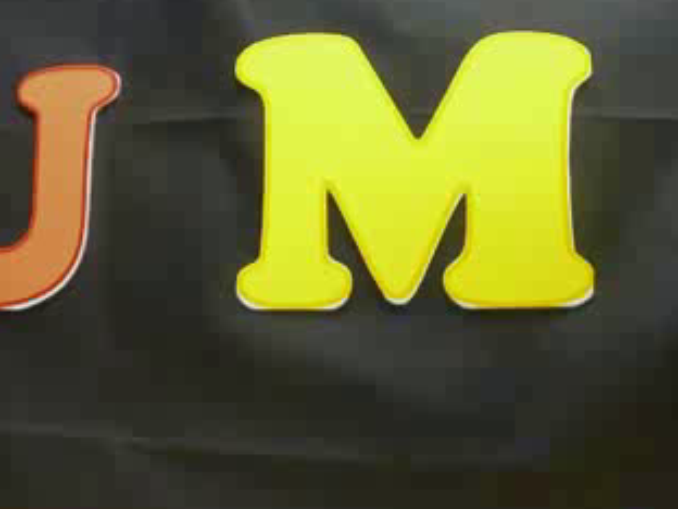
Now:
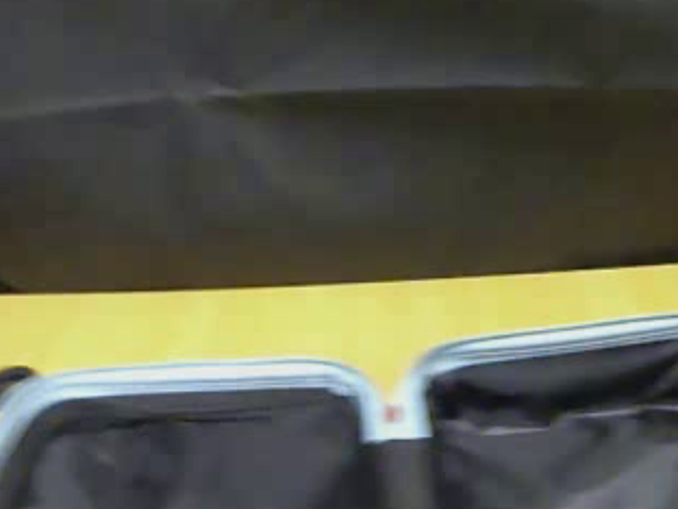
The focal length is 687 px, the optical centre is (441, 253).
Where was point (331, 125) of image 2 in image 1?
[208, 470]
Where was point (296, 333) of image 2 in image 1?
out of view
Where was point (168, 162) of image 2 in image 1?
[99, 479]
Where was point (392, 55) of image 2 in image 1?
[248, 426]
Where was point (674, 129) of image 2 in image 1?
[475, 484]
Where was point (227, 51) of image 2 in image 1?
[137, 411]
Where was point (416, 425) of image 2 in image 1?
out of view
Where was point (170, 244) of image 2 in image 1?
out of view
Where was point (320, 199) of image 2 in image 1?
out of view
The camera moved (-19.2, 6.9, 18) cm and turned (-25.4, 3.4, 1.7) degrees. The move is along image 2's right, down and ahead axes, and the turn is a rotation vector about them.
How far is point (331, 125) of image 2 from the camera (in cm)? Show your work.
In image 1: (208, 470)
Lens distortion: too large to triangulate
Estimated depth ≈ 49.2 cm
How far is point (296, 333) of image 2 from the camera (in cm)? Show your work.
In image 1: out of view, so can't triangulate
Estimated depth ≈ 49.9 cm
